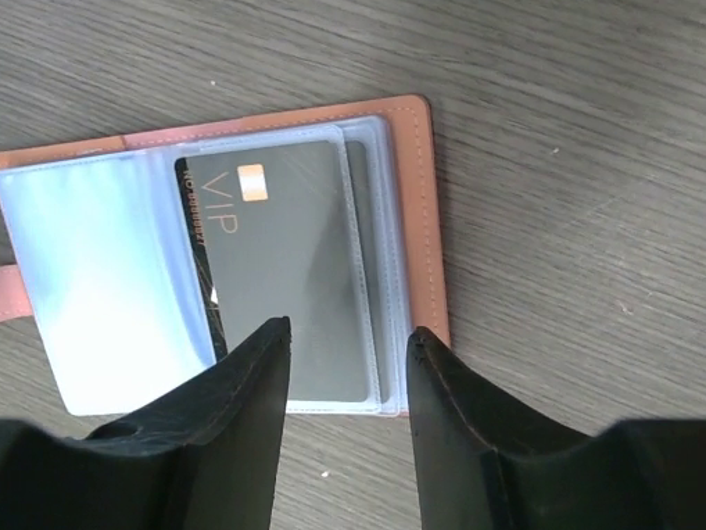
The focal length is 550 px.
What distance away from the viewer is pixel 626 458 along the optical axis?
0.036 m

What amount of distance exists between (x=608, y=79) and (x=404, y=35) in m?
0.057

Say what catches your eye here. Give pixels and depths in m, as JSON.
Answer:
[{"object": "dark grey card", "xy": [286, 264], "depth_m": 0.173}]

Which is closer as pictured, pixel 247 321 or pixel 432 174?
pixel 432 174

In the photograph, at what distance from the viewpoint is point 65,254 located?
0.190 metres

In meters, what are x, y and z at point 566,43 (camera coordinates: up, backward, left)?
(0.059, -0.145, -0.057)

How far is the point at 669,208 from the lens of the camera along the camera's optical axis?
15.1 cm

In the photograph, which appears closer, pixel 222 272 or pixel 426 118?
pixel 426 118

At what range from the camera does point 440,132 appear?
0.524 ft

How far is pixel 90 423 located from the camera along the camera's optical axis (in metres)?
0.229

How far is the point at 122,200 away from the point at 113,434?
0.410ft

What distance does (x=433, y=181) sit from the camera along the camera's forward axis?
0.162 m

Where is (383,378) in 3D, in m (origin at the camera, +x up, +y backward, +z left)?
(-0.037, -0.177, -0.010)

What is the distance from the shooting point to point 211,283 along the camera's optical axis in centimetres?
18.0

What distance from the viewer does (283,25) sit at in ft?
0.528

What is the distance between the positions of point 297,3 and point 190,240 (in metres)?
0.080

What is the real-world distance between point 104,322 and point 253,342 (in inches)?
3.82
